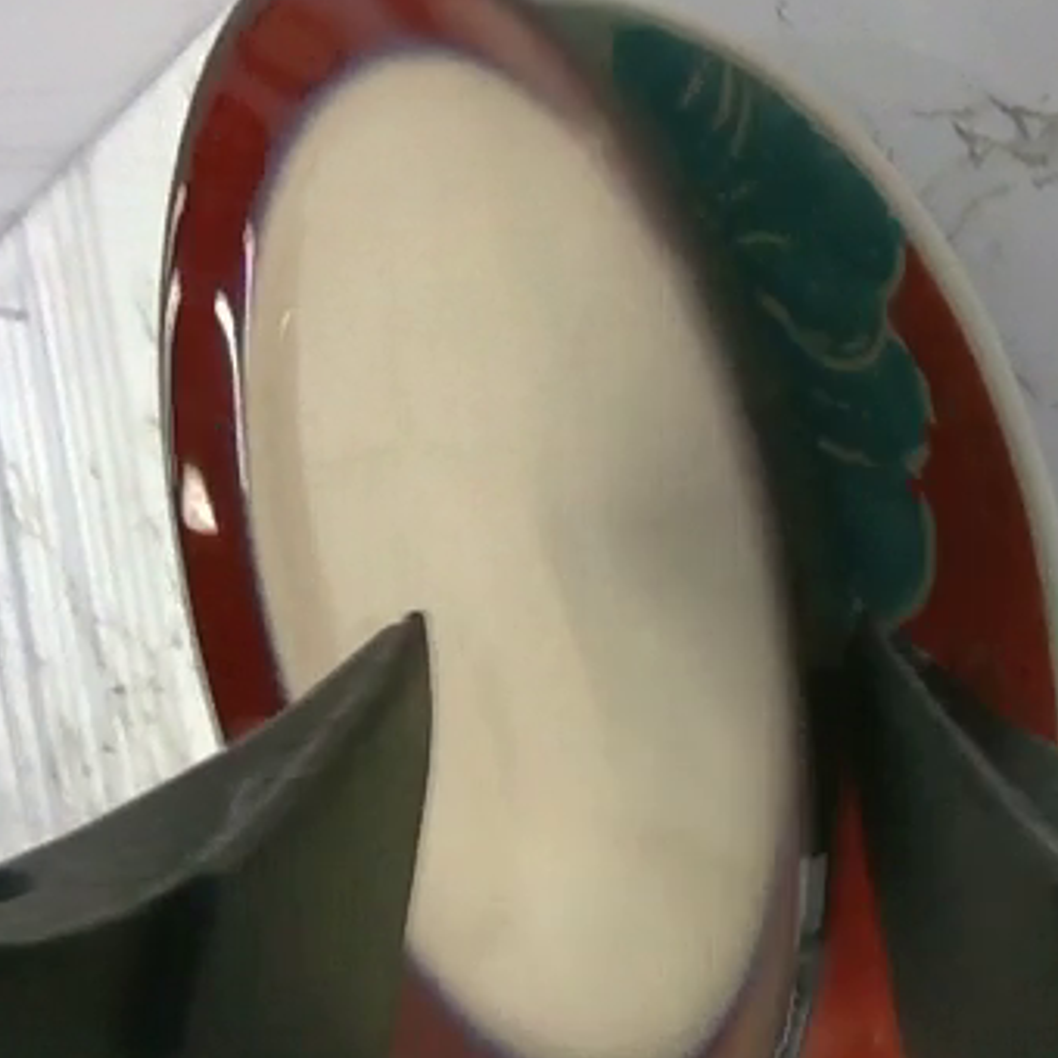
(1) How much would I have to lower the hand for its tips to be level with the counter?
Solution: 5.8 centimeters.
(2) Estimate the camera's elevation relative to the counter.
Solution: 16.3 centimeters.
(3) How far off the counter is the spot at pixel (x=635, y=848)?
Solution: 3.4 centimeters.
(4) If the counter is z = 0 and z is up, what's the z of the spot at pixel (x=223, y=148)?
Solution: 4.5 centimeters.
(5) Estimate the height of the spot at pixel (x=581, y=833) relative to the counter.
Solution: 3.3 centimeters.
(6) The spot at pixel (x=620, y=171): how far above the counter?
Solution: 4.2 centimeters.
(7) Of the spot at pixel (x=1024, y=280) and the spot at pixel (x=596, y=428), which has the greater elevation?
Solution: The spot at pixel (x=596, y=428).
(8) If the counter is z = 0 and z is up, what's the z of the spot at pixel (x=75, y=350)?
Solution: 0.0 centimeters.
